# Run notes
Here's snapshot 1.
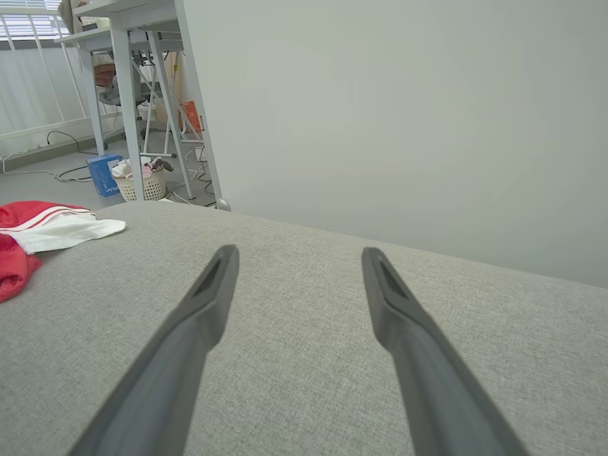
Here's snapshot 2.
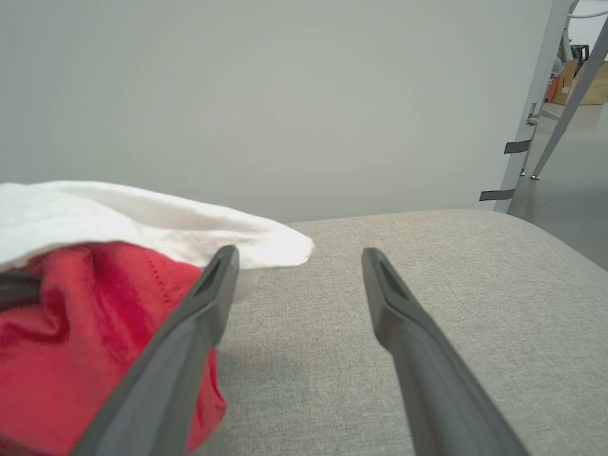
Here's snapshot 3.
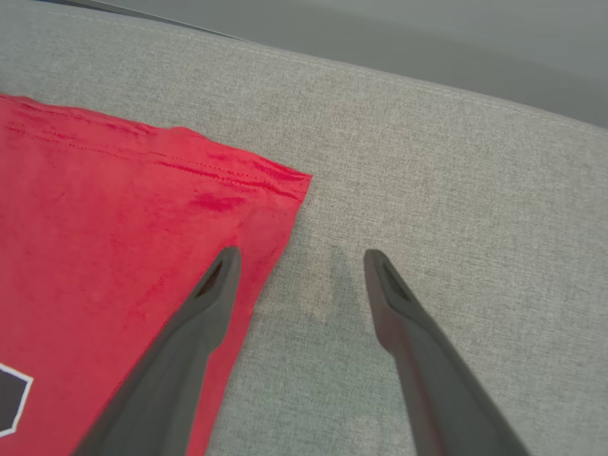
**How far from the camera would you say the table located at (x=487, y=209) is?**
18cm

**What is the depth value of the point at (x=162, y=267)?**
16cm

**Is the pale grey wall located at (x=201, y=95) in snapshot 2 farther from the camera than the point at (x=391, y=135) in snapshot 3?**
yep

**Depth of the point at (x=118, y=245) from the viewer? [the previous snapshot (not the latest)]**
11cm

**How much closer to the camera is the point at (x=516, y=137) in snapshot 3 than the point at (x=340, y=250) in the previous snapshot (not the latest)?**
14cm

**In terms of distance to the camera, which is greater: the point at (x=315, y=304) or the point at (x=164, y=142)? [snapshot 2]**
the point at (x=164, y=142)

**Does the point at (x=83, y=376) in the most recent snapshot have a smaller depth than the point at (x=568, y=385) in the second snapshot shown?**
yep

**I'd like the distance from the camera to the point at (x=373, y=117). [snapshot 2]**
51cm

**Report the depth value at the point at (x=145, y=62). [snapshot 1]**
215cm

